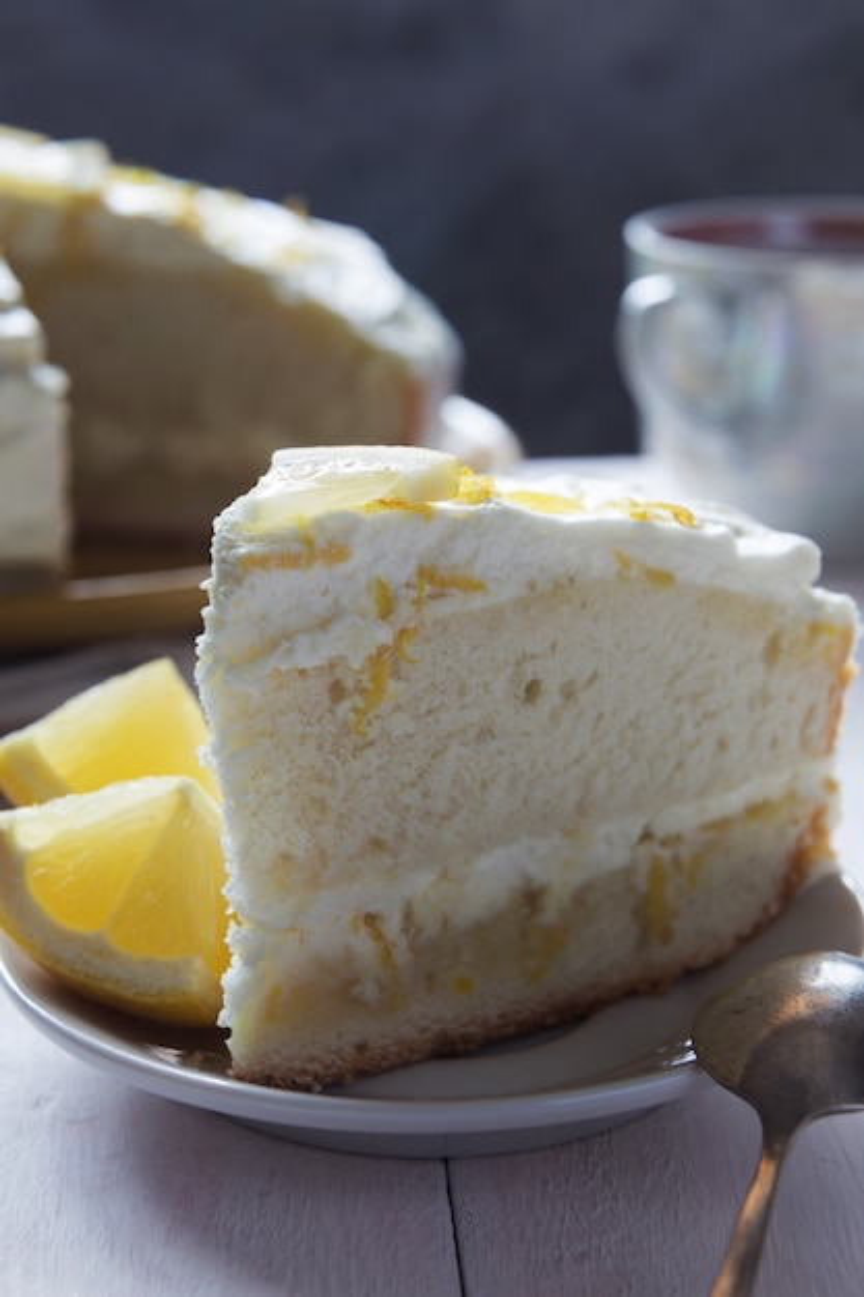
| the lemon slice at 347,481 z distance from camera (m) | 0.379 |
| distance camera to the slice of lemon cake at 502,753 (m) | 0.402 |
